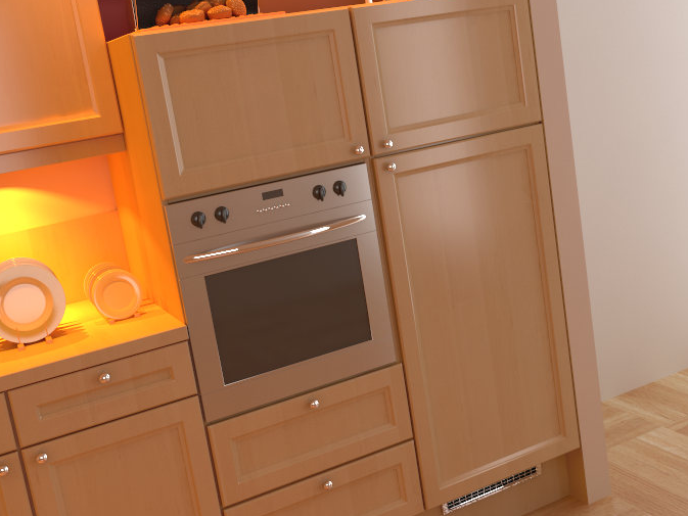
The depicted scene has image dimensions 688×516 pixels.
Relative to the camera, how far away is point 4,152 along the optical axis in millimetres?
2352

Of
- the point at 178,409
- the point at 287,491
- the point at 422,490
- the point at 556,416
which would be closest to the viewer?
the point at 178,409

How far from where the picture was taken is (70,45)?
2.39 m

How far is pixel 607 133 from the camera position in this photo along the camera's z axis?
3.63m

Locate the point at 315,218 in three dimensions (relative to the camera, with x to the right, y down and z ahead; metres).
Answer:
(-0.08, -0.11, 2.46)

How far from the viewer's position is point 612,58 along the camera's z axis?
3.60 metres

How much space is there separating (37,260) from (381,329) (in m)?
0.98

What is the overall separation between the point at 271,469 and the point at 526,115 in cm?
127

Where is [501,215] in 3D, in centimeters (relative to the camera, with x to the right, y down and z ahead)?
(48, -13, 274)

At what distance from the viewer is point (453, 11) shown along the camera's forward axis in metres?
2.56

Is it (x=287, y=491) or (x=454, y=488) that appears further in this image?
(x=454, y=488)

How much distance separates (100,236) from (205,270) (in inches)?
24.2

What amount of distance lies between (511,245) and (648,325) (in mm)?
1387

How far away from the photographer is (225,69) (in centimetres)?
231

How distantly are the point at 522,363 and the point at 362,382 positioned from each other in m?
0.57

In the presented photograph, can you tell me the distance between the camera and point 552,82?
2.74 meters

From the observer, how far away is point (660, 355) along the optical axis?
3914 millimetres

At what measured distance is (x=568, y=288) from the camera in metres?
2.88

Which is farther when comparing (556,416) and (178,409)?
(556,416)

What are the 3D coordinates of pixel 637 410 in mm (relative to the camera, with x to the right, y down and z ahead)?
(1184, 614, 3663)

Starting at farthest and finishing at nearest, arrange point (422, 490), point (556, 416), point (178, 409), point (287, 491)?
point (556, 416)
point (422, 490)
point (287, 491)
point (178, 409)

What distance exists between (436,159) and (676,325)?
1.87 meters

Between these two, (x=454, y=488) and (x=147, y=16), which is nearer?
(x=147, y=16)
